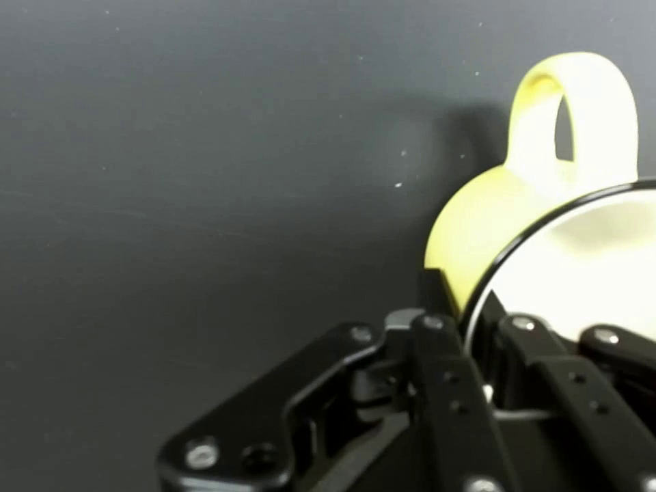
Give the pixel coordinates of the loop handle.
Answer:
(600, 115)

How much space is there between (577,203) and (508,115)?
8.5 centimetres

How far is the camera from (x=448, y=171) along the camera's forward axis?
20.2cm

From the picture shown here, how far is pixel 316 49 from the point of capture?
189mm

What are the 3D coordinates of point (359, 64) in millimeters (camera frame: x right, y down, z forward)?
(12, -69, 190)

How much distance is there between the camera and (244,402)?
0.098m

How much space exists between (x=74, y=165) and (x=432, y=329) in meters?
0.157

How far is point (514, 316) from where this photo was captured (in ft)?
0.423

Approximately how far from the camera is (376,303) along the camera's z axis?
0.220m

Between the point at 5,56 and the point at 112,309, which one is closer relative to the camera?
the point at 5,56

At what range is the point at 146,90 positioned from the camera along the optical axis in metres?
0.194

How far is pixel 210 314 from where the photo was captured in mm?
223

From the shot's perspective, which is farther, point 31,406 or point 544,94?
point 31,406

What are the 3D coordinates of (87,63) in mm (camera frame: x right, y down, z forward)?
(-88, -67, 192)

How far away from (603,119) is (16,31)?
0.655 feet

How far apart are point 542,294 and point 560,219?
2.68 inches

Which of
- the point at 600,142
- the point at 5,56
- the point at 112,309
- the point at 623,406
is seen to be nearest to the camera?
the point at 623,406

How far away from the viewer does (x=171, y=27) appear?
7.38 inches
